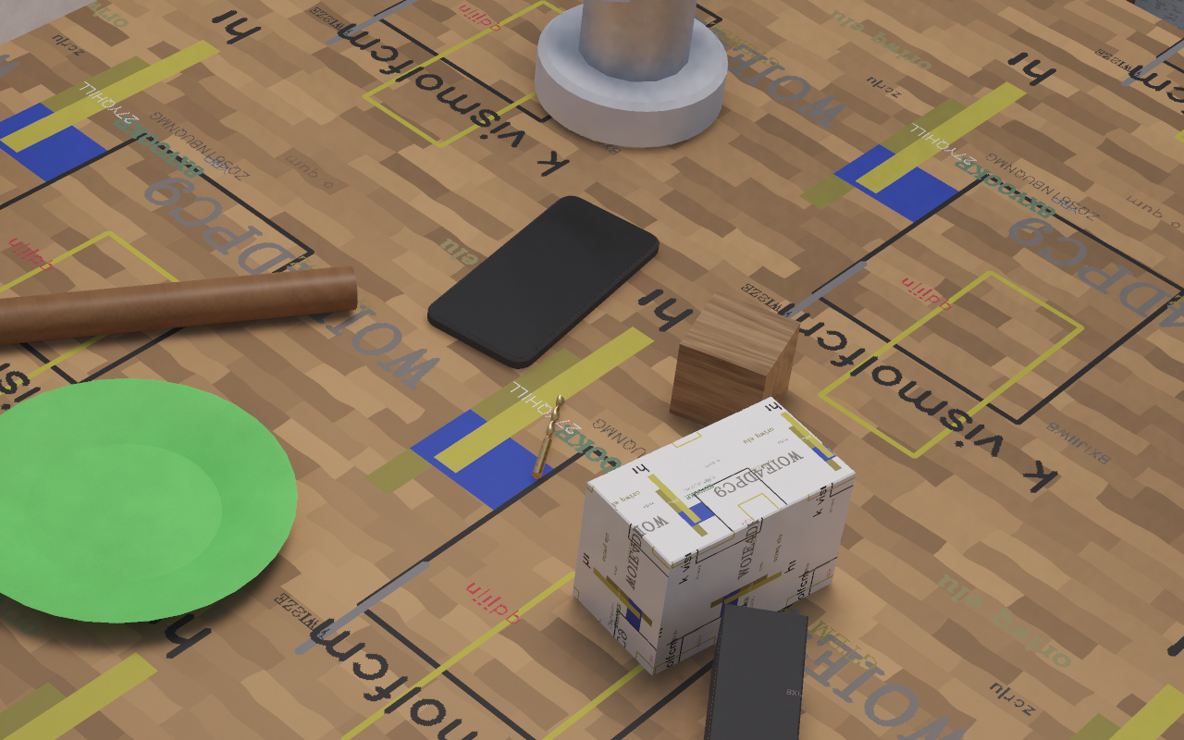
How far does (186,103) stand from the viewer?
5.390 feet

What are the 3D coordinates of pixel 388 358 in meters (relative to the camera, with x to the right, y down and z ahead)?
(-0.112, -0.006, 1.487)

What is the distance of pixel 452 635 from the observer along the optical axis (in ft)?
4.392

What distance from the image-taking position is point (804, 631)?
1.298 meters

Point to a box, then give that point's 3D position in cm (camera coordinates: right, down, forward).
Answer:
[710,532], at (5.7, 7.8, 129.5)

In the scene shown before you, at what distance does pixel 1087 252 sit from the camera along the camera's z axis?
5.306 feet

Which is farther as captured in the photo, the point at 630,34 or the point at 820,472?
the point at 630,34

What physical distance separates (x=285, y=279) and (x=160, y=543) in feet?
0.638

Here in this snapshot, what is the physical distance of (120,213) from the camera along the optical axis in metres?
1.559

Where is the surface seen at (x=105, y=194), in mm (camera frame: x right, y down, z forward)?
(-284, -102, 1570)

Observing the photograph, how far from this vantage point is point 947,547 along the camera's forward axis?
1.418 m

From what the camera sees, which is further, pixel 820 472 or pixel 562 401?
pixel 562 401

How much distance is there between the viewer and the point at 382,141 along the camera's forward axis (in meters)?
1.633

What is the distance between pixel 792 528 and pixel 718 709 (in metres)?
0.116

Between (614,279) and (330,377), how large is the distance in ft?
0.593

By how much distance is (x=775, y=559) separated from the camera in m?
1.338

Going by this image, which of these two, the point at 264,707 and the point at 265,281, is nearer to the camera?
the point at 264,707

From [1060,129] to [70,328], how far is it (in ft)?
2.116
